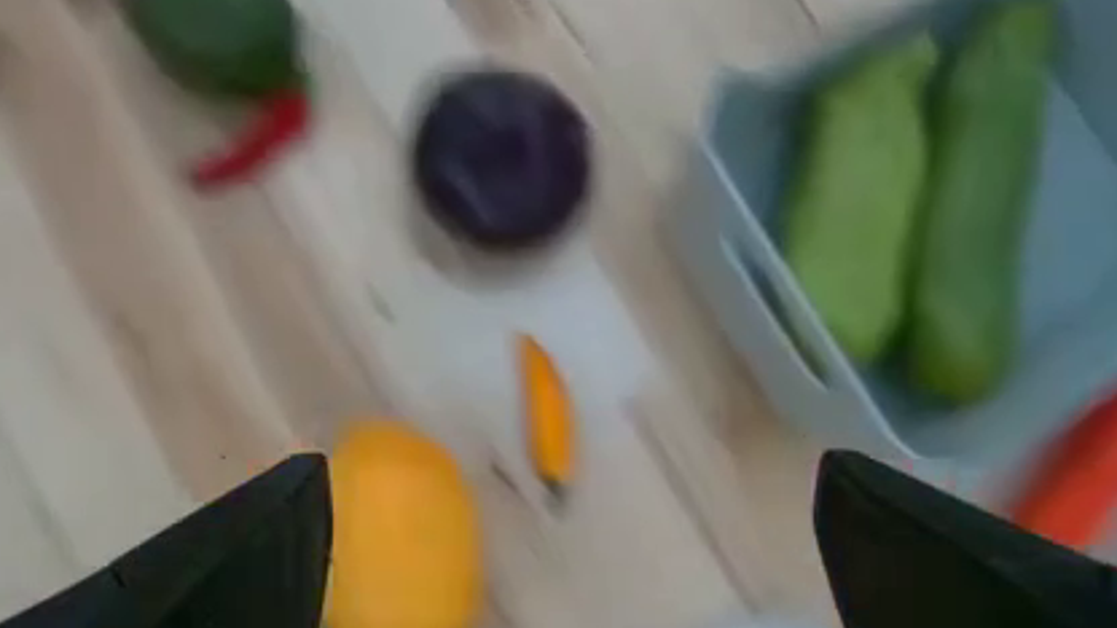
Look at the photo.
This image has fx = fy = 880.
Looking at the purple round, how wide is it?
5.9 cm.
Find the distance between the green fruit at (208, 6) and the purple round at (503, 154).
11.5 cm.
Give the depth of the red chili relative to the camera.
33.1 cm.
Can you estimate how far the orange-yellow fruit at (404, 540) is from the red chili at (256, 127)?
17.0 cm.
Guess how far the orange-yellow fruit at (404, 540) is from the lens.
26.2 cm.
